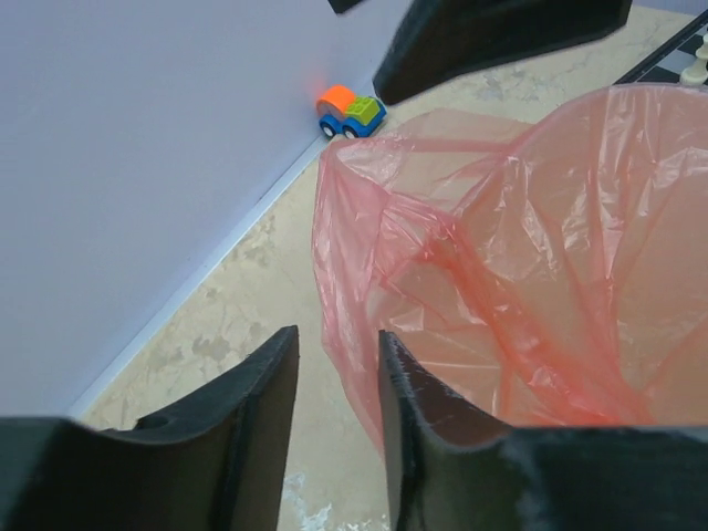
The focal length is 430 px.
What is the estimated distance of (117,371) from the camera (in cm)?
50.1

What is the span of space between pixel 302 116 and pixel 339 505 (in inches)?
18.57

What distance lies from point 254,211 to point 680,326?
0.480 m

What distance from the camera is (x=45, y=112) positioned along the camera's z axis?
361 millimetres

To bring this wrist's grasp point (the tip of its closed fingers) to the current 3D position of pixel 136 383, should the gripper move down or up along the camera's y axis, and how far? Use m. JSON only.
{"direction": "down", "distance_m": 0.105}

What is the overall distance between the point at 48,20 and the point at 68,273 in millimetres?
231

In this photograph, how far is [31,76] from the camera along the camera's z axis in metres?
0.343

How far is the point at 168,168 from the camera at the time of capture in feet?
1.548

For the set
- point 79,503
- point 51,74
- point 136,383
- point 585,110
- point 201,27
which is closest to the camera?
point 79,503

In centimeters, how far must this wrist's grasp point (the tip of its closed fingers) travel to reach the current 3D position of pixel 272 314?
35.2

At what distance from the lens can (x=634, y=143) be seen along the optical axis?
0.650 ft

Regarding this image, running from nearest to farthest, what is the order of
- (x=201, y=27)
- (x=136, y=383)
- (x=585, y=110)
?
(x=585, y=110) → (x=201, y=27) → (x=136, y=383)

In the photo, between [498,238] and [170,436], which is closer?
[170,436]

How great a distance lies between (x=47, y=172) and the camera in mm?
381

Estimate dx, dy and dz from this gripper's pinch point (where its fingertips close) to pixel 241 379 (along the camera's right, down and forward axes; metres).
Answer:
(-0.018, 0.000, -0.054)

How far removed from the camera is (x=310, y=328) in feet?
1.539

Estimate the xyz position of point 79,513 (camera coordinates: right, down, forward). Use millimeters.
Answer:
(-19, 17, 29)

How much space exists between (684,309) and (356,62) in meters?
0.551

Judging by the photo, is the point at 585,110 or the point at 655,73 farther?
the point at 655,73

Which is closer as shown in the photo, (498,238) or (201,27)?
(498,238)

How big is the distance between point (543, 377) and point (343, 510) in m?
0.258

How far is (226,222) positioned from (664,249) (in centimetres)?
48.5

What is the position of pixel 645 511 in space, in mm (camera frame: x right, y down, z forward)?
(21, 18, 31)

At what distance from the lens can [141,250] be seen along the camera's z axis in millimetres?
491

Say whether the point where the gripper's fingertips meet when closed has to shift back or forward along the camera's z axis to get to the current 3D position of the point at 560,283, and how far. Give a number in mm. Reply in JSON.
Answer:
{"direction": "forward", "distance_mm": 51}

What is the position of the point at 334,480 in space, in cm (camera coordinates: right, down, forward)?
(-2.4, 19.3, 39.2)

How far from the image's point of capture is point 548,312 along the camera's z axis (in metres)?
0.201
